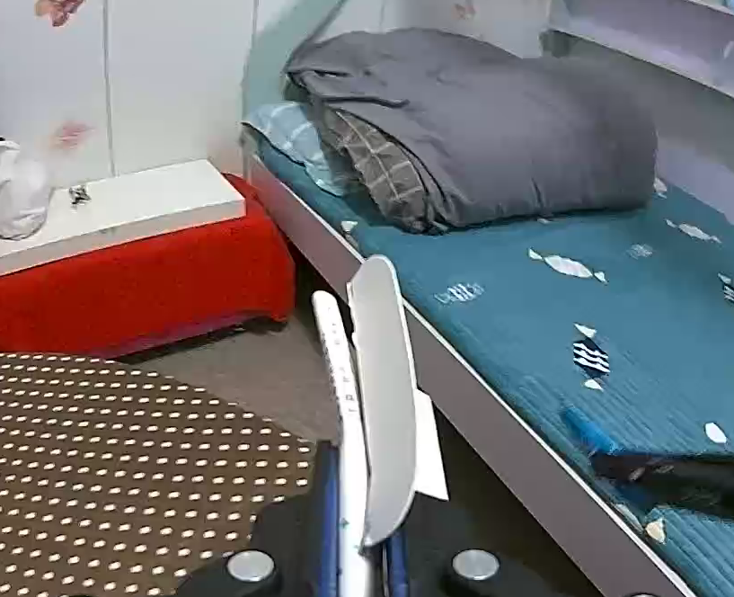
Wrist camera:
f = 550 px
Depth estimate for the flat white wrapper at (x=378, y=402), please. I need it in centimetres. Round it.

Approximately 11 cm.

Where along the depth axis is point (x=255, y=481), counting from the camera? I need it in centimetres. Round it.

Approximately 29 cm.

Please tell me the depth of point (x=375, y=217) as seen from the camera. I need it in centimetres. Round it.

Approximately 117 cm.

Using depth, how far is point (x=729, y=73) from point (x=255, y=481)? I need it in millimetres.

Approximately 1664 mm.

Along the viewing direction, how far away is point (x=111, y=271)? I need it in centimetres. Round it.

Approximately 114 cm.

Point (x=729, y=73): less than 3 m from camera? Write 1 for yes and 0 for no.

1

